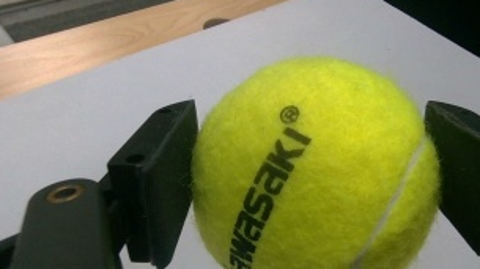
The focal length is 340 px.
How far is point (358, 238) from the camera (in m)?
0.063
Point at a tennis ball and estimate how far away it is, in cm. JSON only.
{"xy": [317, 161], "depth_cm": 6.1}
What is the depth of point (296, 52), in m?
0.405
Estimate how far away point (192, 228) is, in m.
0.241
